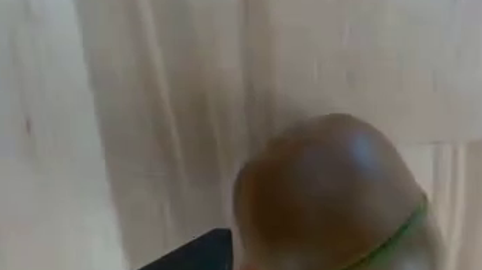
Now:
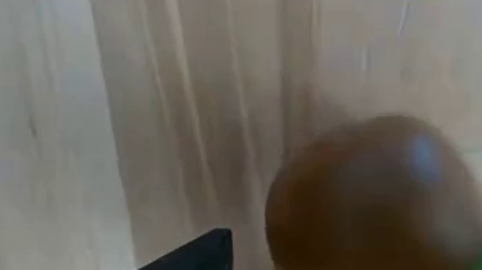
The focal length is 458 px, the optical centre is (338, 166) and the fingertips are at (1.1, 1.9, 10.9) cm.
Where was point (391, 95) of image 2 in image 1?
[339, 97]
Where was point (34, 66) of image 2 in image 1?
[27, 70]
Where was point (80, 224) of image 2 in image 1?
[70, 210]
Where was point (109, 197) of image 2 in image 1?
[96, 186]
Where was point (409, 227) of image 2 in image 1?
[354, 208]
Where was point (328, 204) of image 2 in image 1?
[284, 192]
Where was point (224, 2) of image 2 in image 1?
[194, 18]
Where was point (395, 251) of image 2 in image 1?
[338, 229]
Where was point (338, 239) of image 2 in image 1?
[292, 220]
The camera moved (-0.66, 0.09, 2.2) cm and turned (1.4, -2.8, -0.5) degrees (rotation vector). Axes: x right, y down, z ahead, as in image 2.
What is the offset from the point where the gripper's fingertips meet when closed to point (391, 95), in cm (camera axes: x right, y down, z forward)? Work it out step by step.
In image 1: (339, 97)
Lens distortion: small
Without the rotation = (339, 97) rotated by (-1.4, 2.8, 0.5) degrees = (362, 108)
Shift in x = 362 - 391 = -29 px
Pixels from centre = 362 - 338 = 24 px
Depth = (focal length * move right - pixels from centre * move ahead) / shift = (458 * (-0.66) - 24 * 2.2) / (-29) = (-302.28 - 52.8) / (-29) = -355.08 / (-29) = 12.2 cm
Right of the camera = (x - centre x) * depth / focal length = (391 - 338) * 12.2 / 458 = 1.4 cm
Down from the camera = (y - centre y) * depth / focal length = (95 - 166) * 12.2 / 458 = -1.9 cm
Offset = (right, down, depth) - fingertips = (1.4, -1.9, 12.2) - (1.1, 1.9, 10.9) = (0.3, -3.8, 1.3) cm
Between the fingers? no
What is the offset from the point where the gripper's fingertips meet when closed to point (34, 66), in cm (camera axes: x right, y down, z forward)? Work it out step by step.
In image 1: (27, 70)
Lens distortion: small
Without the rotation = (27, 70) rotated by (-1.4, 2.8, 0.5) degrees = (61, 82)
Shift in x = 61 - 34 = 27 px
Pixels from centre = 61 - 338 = -277 px
Depth = (focal length * move right - pixels from centre * move ahead) / shift = (458 * (-0.66) - (-277) * 2.2) / 27 = (-302.28 - (-609.4)) / 27 = 307.12 / 27 = 11.4 cm
Right of the camera = (x - centre x) * depth / focal length = (34 - 338) * 11.4 / 458 = -7.6 cm
Down from the camera = (y - centre y) * depth / focal length = (66 - 166) * 11.4 / 458 = -2.5 cm
Offset = (right, down, depth) - fingertips = (-7.6, -2.5, 11.4) - (1.1, 1.9, 10.9) = (-8.7, -4.4, 0.5) cm
Between the fingers? no
